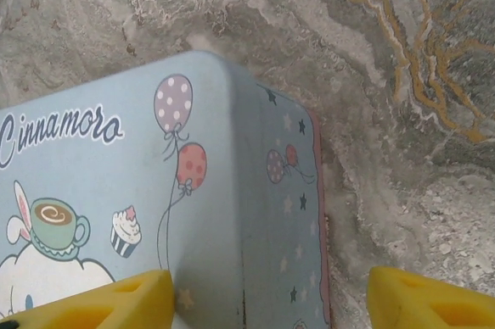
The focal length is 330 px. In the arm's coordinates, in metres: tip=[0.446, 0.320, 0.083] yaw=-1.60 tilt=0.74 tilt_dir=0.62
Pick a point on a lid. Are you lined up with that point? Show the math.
Lid: at (97, 176)
Going straight down, the gripper lands at: (271, 284)
Gap right in the image ≈ -0.056 m
Gap up in the image ≈ 0.031 m
Image right, in the arm's axes = (cos(yaw), sin(yaw)) = (cos(-1.60), sin(-1.60)) = (-0.029, -1.000)
Image up, in the arm's axes = (-sin(yaw), cos(yaw)) = (1.000, -0.029)
Move = gap right × image right + gap up × image up = -0.056 × (-0.029, -1.000) + 0.031 × (1.000, -0.029) = (0.033, 0.055) m
Goal = tip + move = (0.446, 0.320) + (0.033, 0.055) = (0.479, 0.375) m
Distance to move = √(0.033² + 0.055²) = 0.064 m
Lined up (within 0.02 m)? 0.064 ≥ 0.02, so no
